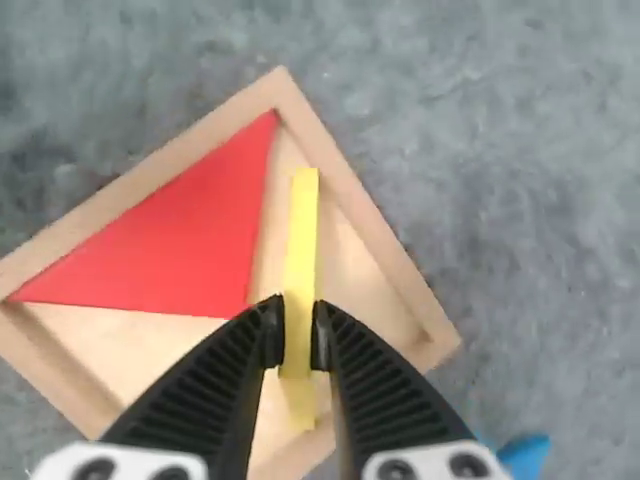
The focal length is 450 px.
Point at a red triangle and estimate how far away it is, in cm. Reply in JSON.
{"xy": [171, 254], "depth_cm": 14.6}
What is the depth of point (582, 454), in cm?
21.4
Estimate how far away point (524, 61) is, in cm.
17.4
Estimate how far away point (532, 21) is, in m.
0.172
